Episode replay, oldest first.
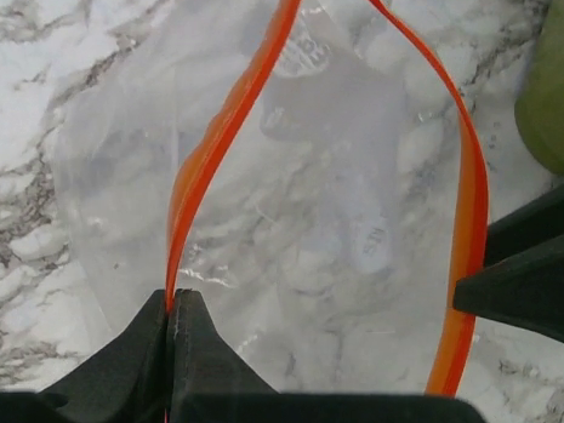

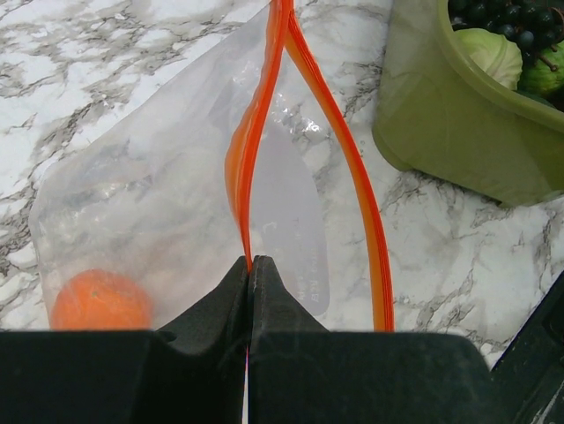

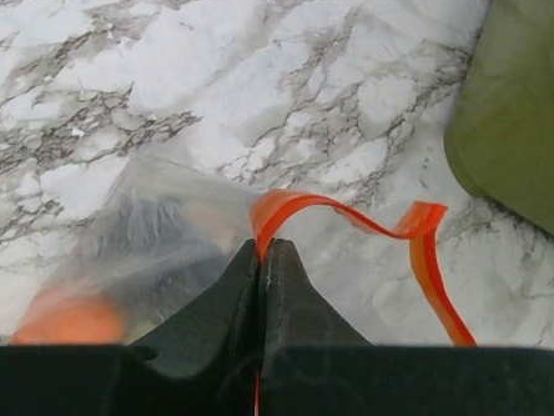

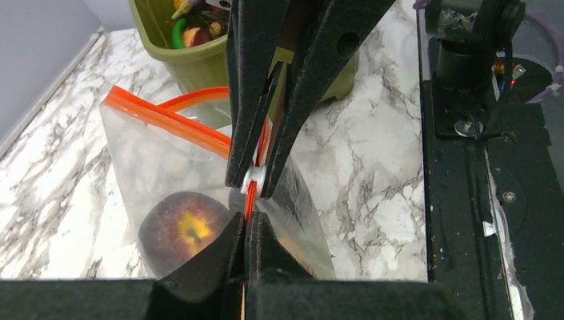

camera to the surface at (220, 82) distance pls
39.2 cm
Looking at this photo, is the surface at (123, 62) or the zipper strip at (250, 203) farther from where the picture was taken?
the surface at (123, 62)
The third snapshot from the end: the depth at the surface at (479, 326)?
41.2 cm
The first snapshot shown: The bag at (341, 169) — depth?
40.7 cm
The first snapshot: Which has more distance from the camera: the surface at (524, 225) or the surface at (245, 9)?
the surface at (245, 9)
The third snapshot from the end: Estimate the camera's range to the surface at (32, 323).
30.4 cm
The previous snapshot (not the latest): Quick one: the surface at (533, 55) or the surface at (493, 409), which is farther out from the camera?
the surface at (533, 55)
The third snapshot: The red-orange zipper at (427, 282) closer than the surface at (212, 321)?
no
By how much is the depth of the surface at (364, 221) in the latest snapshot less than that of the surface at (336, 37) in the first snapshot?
6.1 cm
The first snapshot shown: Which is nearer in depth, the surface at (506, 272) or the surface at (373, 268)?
the surface at (506, 272)
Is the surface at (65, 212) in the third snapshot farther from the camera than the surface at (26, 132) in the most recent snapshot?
no
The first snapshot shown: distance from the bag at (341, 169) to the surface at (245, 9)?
15.2 cm
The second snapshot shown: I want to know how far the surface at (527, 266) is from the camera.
45.6 cm
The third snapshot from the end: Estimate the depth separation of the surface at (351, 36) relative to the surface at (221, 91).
10.3 cm
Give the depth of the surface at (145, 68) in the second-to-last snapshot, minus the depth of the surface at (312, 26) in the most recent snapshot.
29.4 cm
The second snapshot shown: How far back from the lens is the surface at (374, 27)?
53.3 cm
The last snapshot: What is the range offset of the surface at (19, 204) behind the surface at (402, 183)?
11.5 cm
